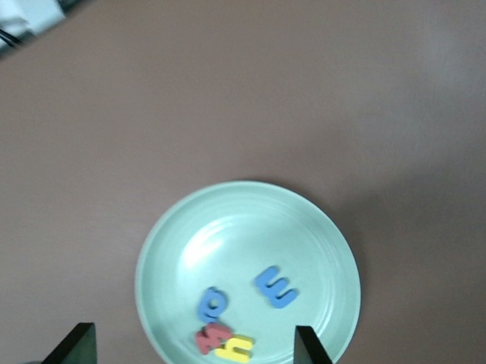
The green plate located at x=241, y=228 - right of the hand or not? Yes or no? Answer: yes
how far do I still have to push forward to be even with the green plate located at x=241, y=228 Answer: 15.9 cm
